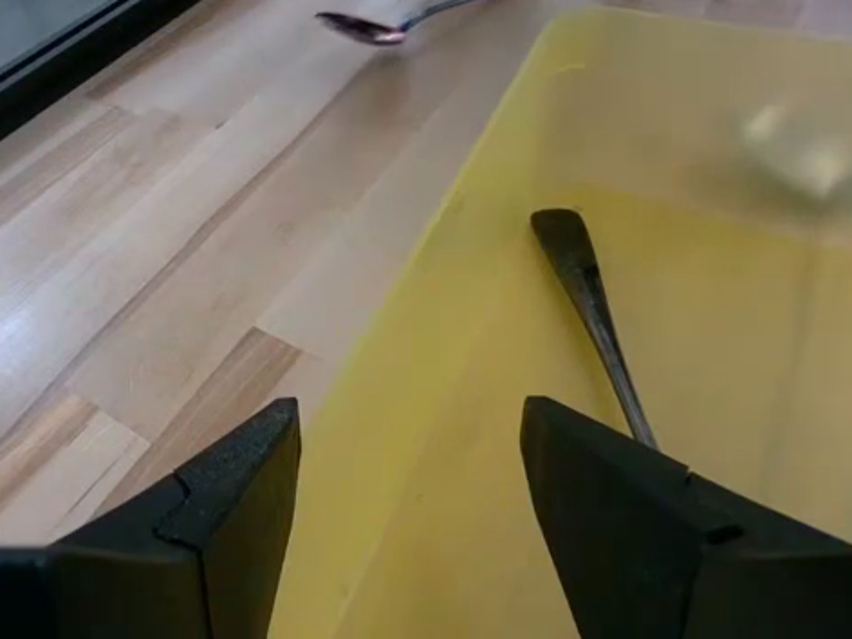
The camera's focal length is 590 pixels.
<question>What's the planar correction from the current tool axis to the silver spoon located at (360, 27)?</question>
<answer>0.4 in to the left, then 3.8 in up.</answer>
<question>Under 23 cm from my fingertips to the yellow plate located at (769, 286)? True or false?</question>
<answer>True.</answer>
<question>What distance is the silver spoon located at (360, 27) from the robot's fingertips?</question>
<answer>10.7 in.</answer>
